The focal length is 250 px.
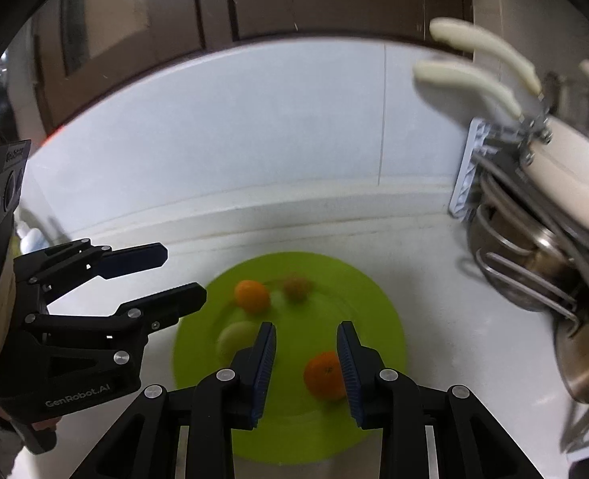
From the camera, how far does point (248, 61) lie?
0.22 m

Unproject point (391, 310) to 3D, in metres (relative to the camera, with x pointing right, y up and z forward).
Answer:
(0.093, -0.067, 0.217)

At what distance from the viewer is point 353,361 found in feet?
0.26

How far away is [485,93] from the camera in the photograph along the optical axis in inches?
6.85

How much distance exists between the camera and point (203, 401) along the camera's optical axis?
0.06 metres

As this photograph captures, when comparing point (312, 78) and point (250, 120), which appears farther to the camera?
point (250, 120)

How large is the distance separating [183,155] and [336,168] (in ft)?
0.67

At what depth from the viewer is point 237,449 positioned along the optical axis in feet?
0.45

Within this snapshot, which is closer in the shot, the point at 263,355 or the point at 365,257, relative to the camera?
the point at 263,355

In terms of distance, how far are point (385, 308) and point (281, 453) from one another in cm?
16.2

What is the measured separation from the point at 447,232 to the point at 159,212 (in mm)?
436

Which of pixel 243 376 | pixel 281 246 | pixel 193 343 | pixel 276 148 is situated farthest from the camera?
pixel 281 246

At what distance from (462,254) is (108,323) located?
37.4cm

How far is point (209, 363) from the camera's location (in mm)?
207

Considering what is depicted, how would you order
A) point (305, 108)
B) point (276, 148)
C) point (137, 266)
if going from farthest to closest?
point (276, 148) > point (305, 108) > point (137, 266)

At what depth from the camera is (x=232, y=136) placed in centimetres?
28.2

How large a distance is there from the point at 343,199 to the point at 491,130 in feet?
0.78

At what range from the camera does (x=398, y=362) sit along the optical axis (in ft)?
0.58

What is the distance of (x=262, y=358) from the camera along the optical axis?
0.09m

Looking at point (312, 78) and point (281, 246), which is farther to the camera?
point (281, 246)

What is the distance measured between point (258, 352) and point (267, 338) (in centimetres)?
1.2

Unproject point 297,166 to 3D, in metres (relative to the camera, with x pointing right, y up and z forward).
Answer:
(0.003, 0.096, 0.315)

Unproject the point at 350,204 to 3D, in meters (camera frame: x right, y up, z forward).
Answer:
(0.078, 0.049, 0.339)
